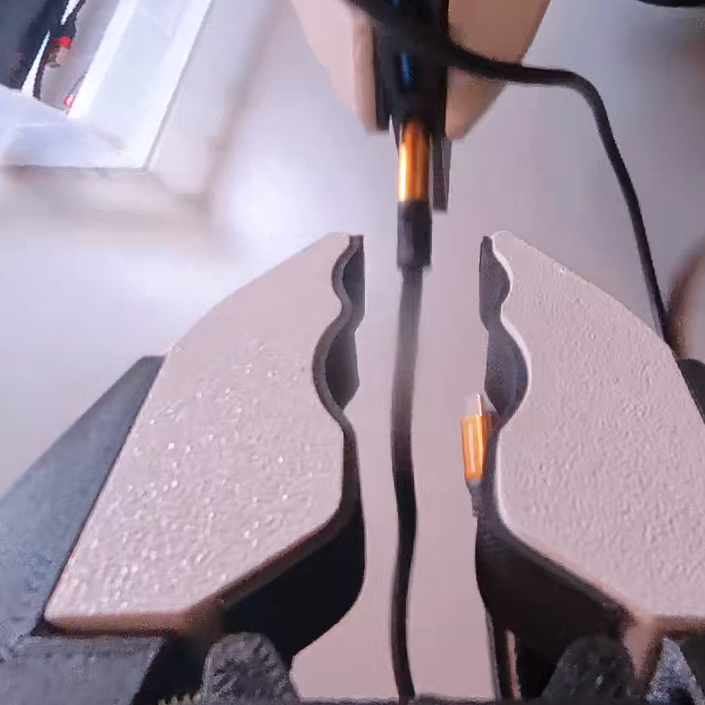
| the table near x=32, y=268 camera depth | 0.391 m |
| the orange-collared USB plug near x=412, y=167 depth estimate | 0.136 m |
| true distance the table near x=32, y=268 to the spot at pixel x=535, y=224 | 0.280 m |
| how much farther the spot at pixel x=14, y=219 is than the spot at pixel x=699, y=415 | 0.331 m |
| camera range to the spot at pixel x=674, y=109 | 0.229 m |
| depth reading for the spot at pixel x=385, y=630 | 0.233 m |
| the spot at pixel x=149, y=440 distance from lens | 0.085 m |
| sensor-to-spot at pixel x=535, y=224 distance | 0.245 m |
